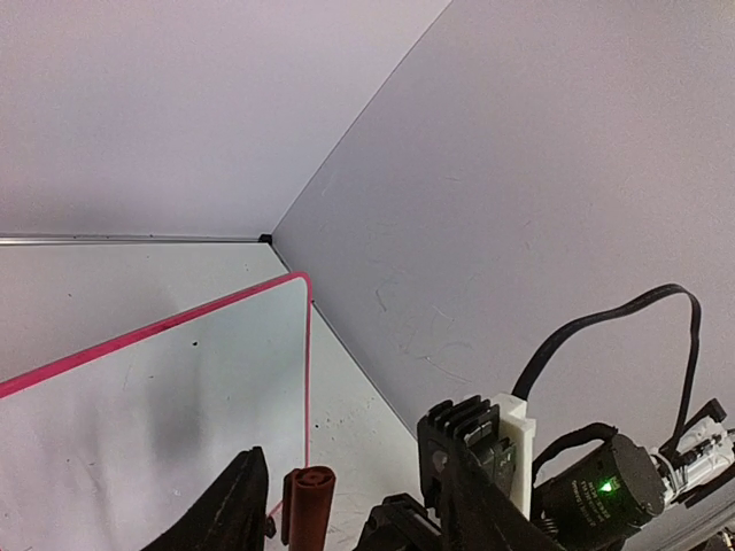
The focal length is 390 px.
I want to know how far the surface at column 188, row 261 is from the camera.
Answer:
65.4 cm.
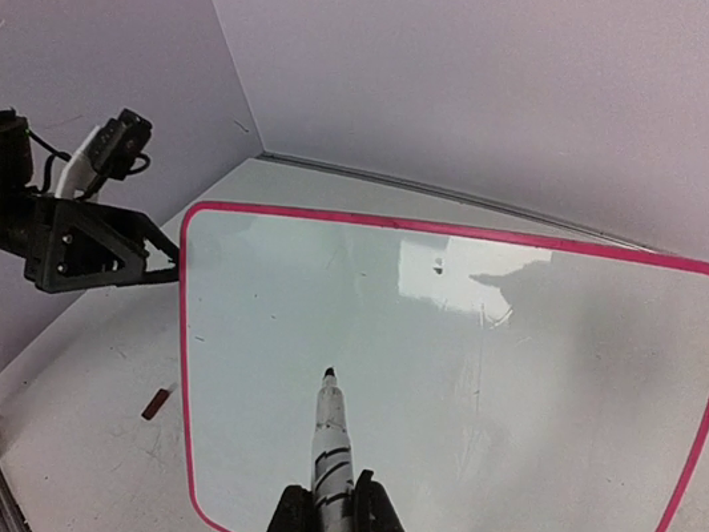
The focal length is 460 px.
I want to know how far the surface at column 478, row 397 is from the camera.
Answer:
23.4 cm.
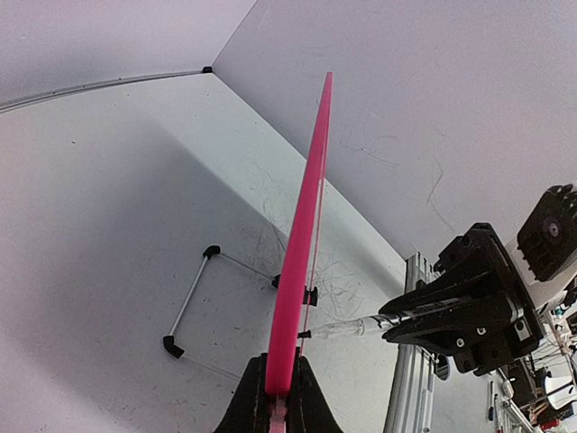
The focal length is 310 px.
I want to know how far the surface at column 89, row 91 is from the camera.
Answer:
41.8 cm.
